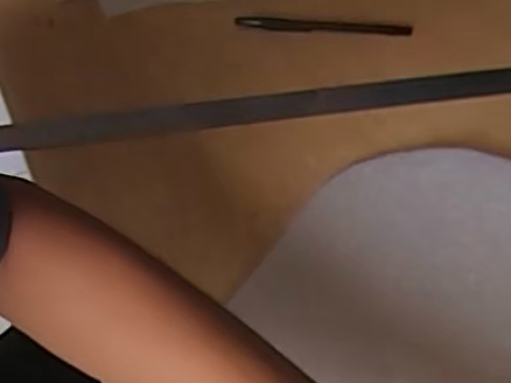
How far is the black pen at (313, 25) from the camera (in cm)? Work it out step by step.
Edge pixels: (234, 21), (412, 31)
Actual size across the view ~ 15.4 cm
Size in the image = sqrt((412 - 234)**2 + (31 - 21)**2) = 178 px
Focal length ~ 760 px
Distance from the camera = focal length * actual size / size in the image = 760 * 15.4 / 178 = 65.8 cm
